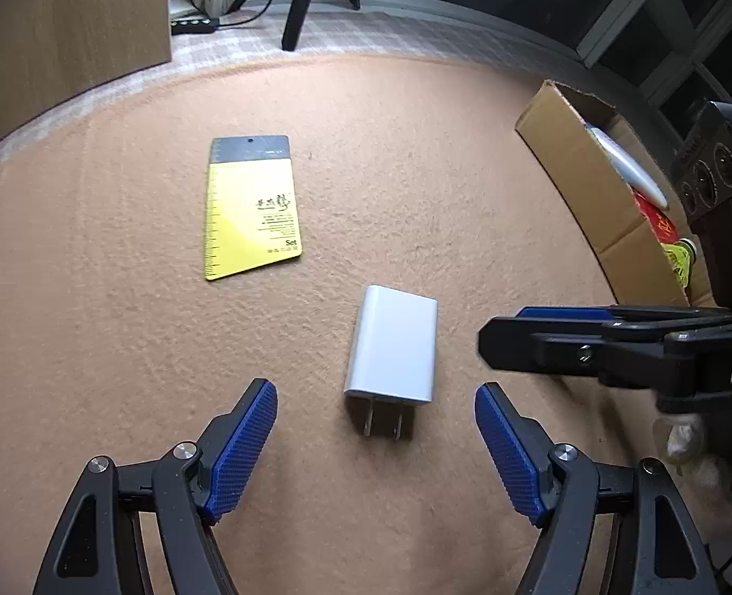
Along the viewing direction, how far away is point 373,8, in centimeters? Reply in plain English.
The camera sees point 373,8 at a depth of 35.9 cm.

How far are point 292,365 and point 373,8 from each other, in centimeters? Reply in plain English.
The direct distance between point 292,365 and point 373,8 works out to 51.6 cm.

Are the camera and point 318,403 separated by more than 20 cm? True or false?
False

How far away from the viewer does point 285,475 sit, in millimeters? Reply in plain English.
The depth of point 285,475 is 132 mm.

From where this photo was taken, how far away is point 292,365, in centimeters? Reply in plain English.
The distance from the camera to point 292,365 is 15.3 cm.

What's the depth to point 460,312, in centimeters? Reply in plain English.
In camera coordinates, point 460,312 has a depth of 18.7 cm.

